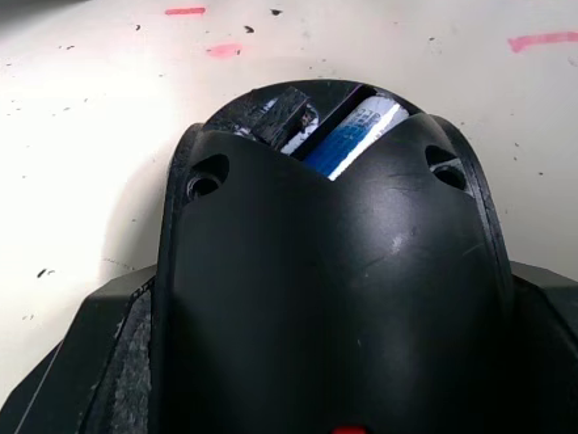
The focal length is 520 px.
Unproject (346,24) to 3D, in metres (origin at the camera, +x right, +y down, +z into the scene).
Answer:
(0.016, -0.054, 0.143)

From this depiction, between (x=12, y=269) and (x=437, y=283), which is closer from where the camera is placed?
(x=437, y=283)

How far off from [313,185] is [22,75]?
92 millimetres

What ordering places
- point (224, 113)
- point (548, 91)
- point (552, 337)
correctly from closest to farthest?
point (552, 337), point (224, 113), point (548, 91)

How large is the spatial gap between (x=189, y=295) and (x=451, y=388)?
0.041 m

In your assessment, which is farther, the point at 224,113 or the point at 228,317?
the point at 224,113

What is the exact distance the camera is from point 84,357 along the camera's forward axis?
63 millimetres

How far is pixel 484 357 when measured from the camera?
7.5cm

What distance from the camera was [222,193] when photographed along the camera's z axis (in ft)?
0.284

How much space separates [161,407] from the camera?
0.233ft

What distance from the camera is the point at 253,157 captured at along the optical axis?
0.090 metres

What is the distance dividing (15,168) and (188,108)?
4.3 cm

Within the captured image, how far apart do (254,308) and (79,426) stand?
0.030 metres

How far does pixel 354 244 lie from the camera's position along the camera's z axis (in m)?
0.081

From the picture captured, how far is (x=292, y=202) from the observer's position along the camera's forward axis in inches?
3.32

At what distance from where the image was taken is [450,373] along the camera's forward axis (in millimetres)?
73

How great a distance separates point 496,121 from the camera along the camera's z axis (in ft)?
0.417

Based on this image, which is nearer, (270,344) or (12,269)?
(270,344)

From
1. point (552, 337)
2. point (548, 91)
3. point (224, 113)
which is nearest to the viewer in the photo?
point (552, 337)

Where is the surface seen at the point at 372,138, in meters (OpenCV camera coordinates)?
(0.015, -0.014, 0.096)

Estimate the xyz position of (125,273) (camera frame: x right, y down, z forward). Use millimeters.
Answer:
(-34, 12, 104)
